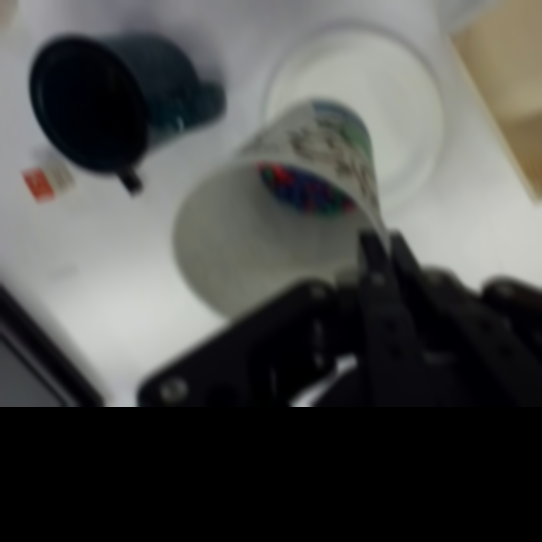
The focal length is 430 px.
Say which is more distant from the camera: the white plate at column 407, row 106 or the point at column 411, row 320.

the white plate at column 407, row 106

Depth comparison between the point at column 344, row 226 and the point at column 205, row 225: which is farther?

the point at column 344, row 226

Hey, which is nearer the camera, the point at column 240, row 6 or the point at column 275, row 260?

the point at column 275, row 260

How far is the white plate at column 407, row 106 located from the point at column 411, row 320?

10.5 in

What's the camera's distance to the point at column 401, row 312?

4.0 in

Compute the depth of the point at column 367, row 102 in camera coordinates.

13.5 in

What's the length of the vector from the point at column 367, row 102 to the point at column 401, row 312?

10.6 in

